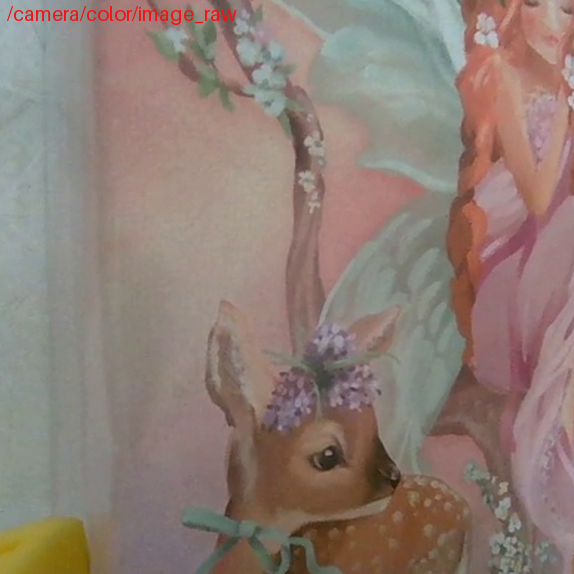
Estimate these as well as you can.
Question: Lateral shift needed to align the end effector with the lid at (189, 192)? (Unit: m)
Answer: 0.018 m to the left.

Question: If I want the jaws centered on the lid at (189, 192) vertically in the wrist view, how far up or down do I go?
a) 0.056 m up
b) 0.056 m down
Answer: a

